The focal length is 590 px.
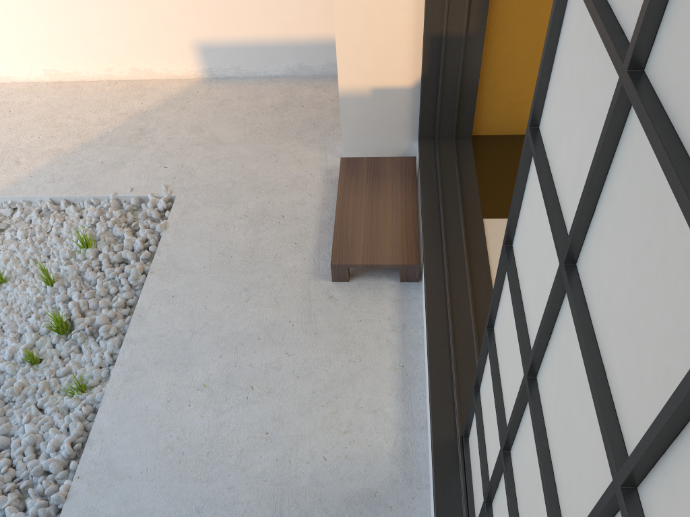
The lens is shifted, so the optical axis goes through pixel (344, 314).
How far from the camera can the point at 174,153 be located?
304cm

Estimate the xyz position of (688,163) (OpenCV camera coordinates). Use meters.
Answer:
(0.27, -0.12, 0.47)

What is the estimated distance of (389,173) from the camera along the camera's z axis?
2.69m

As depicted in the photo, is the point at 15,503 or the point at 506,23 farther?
the point at 506,23

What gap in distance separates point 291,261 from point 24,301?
1.11 m

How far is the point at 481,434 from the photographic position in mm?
1473

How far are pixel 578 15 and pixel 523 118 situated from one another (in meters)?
2.07

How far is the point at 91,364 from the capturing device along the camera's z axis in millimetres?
2261

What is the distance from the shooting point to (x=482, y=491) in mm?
1394

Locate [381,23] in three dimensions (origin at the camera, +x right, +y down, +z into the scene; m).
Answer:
(0.15, -1.18, 2.41)

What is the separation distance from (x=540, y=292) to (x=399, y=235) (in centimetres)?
152

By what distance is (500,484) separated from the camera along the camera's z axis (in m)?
1.26

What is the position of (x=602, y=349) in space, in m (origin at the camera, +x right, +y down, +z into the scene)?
(0.29, 0.04, 0.67)

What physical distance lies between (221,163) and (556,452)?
2.50 meters

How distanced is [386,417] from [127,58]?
2.72m

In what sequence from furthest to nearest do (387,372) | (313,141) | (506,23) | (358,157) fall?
(313,141), (358,157), (506,23), (387,372)

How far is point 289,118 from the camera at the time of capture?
3.19 metres

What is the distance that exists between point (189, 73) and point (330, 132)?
105 centimetres

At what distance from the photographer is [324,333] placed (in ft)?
7.37

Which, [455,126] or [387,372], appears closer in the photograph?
[387,372]

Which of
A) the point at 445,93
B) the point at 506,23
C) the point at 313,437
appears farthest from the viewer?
the point at 445,93

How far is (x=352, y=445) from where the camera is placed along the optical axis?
1.94 m

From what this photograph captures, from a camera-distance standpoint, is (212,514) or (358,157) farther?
(358,157)
